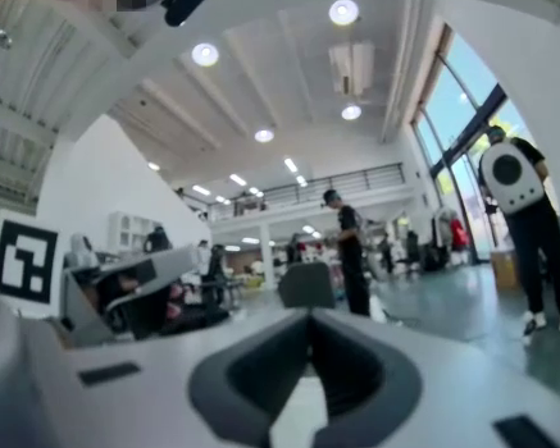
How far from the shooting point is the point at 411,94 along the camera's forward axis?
140.22 inches

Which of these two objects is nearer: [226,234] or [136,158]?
[136,158]

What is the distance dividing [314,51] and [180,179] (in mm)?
7837

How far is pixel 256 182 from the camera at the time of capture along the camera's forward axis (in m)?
8.16

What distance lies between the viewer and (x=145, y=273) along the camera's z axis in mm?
156

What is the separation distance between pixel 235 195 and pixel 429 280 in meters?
7.75

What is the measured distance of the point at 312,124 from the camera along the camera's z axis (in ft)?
22.54

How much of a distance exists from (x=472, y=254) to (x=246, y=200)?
783.5 centimetres

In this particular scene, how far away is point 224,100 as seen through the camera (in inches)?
230.72

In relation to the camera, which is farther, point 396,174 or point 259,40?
point 396,174

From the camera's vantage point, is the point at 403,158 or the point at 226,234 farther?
the point at 226,234

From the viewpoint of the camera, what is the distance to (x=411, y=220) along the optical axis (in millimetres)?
5674

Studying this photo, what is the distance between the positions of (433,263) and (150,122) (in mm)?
10370

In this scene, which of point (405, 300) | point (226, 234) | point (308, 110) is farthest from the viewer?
point (226, 234)

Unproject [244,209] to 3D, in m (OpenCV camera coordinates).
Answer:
(-1.533, -0.622, 8.209)

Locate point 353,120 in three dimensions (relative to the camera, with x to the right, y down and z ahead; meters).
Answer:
(2.658, -3.901, 6.316)

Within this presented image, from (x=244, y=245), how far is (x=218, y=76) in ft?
21.52

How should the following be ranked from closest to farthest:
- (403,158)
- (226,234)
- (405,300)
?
(405,300) → (403,158) → (226,234)

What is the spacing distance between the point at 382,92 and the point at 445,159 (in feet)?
9.54

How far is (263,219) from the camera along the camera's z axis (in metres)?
7.36

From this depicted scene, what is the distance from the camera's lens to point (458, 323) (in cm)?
123.1

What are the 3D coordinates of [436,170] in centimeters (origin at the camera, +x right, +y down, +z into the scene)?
(405.7, -139.5, 393.7)

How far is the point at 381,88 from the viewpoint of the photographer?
4566 mm
